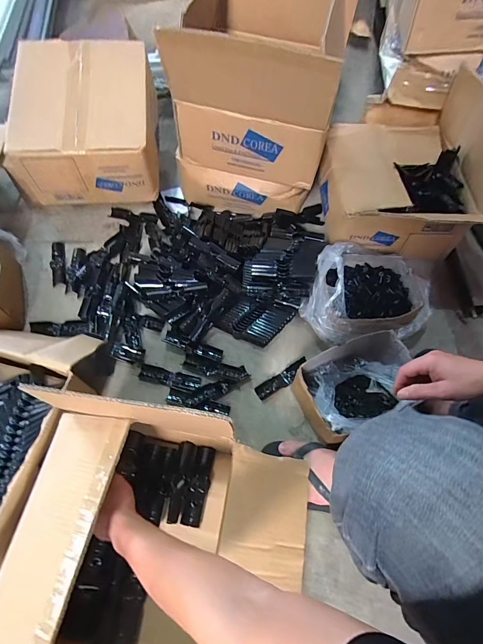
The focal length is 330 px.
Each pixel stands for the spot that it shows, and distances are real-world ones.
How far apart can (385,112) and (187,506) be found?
102.1 cm

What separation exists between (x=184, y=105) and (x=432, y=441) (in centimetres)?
75.9

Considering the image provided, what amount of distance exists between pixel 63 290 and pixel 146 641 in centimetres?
71.9

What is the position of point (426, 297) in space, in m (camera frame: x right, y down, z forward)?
(0.389, -0.041, 0.712)

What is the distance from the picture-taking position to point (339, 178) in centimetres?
82.1

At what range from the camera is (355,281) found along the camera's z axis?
29.07 inches

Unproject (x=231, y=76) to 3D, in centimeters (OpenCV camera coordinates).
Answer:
(-1.7, -40.1, 61.0)

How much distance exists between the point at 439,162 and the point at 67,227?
0.919 m

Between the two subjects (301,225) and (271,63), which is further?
(301,225)

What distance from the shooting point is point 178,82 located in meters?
0.659

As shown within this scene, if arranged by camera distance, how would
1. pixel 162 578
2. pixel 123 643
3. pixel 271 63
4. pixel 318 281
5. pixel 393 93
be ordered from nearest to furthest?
1. pixel 162 578
2. pixel 123 643
3. pixel 271 63
4. pixel 318 281
5. pixel 393 93

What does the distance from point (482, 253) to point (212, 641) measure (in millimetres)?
940

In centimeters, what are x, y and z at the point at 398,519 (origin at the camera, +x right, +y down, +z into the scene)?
(8.7, 11.1, 17.2)

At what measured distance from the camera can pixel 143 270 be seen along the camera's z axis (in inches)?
29.99

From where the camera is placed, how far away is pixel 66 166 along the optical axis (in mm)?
730

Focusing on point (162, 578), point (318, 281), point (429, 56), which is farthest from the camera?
point (429, 56)

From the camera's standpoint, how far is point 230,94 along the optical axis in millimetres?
651

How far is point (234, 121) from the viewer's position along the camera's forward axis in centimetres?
71.7

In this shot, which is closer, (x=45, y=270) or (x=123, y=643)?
(x=123, y=643)

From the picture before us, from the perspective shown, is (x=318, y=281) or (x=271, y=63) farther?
(x=318, y=281)

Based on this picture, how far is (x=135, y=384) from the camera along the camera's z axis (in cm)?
67.3

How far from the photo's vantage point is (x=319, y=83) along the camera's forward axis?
0.604 metres

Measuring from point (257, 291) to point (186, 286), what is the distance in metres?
0.154
